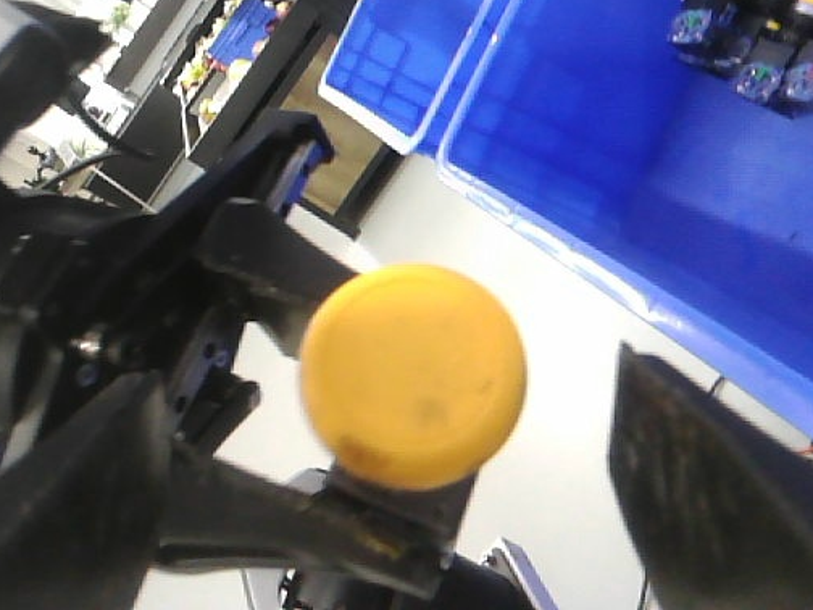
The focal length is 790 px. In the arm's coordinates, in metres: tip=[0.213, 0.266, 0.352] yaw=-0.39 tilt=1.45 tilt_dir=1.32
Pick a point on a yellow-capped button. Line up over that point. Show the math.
Yellow-capped button: pixel (413, 360)
Going straight down, the gripper lands at: (462, 463)
Offset right in the picture ≈ 0.000 m
Offset up in the picture ≈ 0.016 m
Picture right, in the arm's axes = (cos(yaw), sin(yaw)) = (cos(-0.39), sin(-0.39)) = (0.925, -0.380)
Picture up, in the arm's axes = (-sin(yaw), cos(yaw)) = (0.380, 0.925)
Move = offset right × picture right + offset up × picture up = 0.000 × (0.925, -0.380) + 0.016 × (0.380, 0.925) = (0.006, 0.015) m
Target = tip + move = (0.213, 0.266) + (0.006, 0.015) = (0.219, 0.281) m
Length of the move = √(0.006² + 0.015²) = 0.016 m
Lined up already (within 0.02 m)? 0.016 < 0.02, so yes
